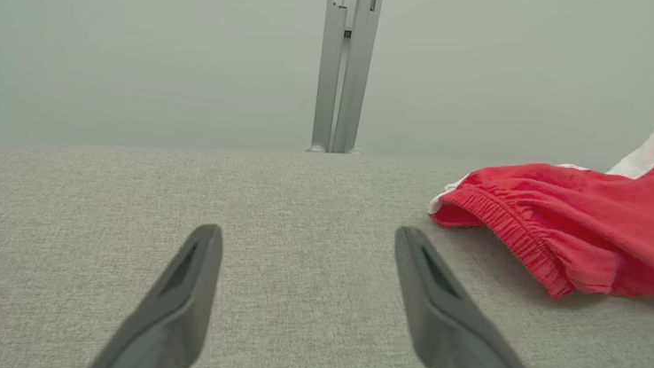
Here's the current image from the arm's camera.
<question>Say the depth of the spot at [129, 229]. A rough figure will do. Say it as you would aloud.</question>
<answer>Twenty-eight centimetres</answer>
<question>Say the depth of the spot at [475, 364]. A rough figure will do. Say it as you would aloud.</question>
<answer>Seven centimetres</answer>
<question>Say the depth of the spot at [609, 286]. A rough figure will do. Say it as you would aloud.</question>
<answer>Twenty-seven centimetres</answer>
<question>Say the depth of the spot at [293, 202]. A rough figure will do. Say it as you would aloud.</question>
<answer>Thirty-four centimetres</answer>
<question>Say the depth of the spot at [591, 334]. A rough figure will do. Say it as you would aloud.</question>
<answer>Twenty-six centimetres</answer>
